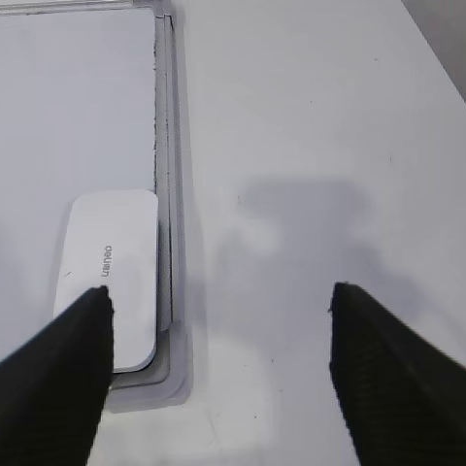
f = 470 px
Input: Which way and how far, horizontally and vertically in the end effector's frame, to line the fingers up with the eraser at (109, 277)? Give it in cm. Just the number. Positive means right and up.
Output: -6.7, -8.5
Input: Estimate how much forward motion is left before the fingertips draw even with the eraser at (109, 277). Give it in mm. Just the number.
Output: 157
